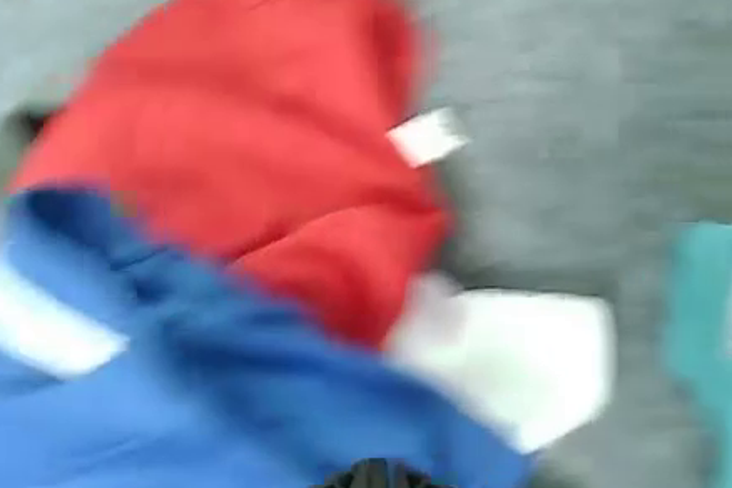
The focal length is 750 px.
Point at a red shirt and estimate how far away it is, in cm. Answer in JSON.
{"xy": [264, 116], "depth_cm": 24.0}
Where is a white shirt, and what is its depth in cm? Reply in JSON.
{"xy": [513, 341], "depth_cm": 22.9}
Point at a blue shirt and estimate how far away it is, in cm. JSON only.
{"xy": [112, 452], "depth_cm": 17.6}
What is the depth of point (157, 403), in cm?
16.3
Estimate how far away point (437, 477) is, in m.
0.189
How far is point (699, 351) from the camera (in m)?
0.254
